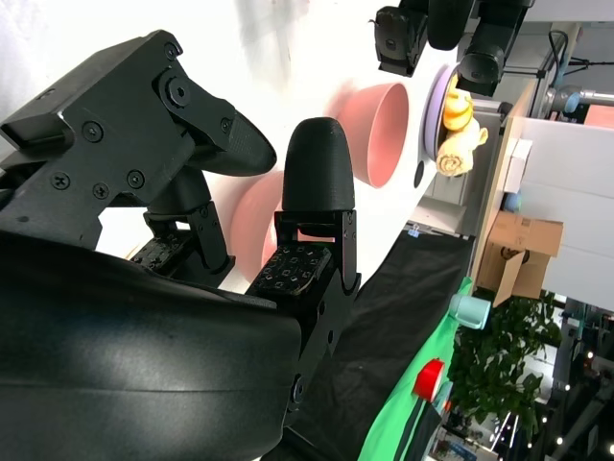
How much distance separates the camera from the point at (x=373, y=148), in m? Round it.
Around 0.5 metres.
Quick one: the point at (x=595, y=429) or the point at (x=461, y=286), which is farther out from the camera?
The point at (x=595, y=429).
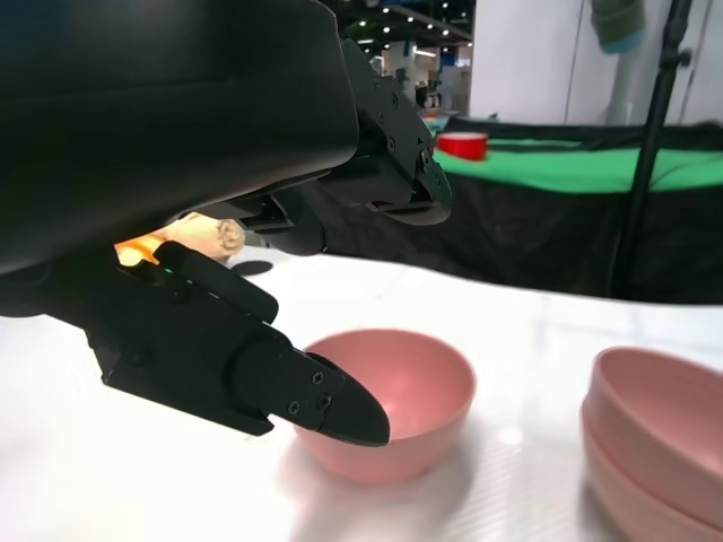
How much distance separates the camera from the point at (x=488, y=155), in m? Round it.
Around 0.9 metres.
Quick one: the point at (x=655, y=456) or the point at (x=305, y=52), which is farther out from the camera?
The point at (x=655, y=456).
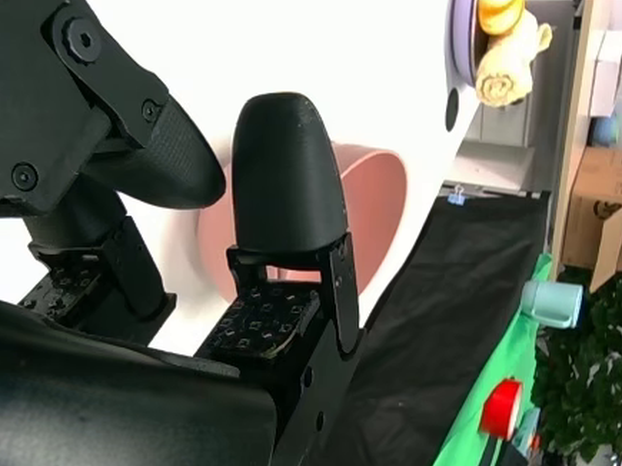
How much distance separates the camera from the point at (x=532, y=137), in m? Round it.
Around 1.9 metres.
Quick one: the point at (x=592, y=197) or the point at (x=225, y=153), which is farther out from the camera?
The point at (x=592, y=197).
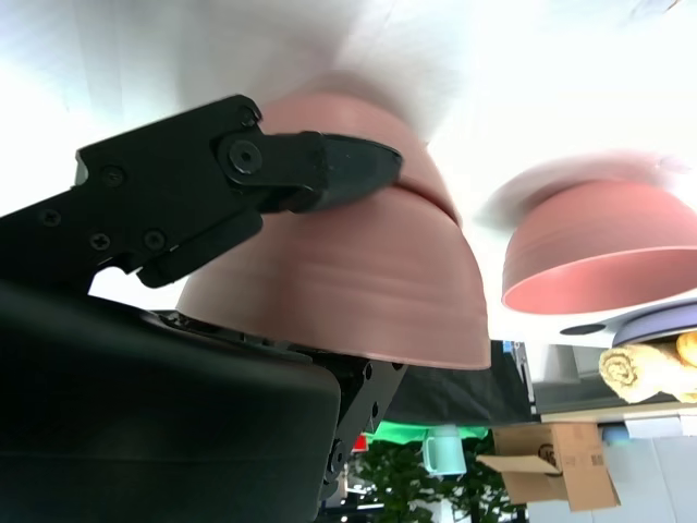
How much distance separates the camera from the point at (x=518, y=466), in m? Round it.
Around 1.7 metres.
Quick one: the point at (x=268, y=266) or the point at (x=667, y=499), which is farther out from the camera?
The point at (x=667, y=499).
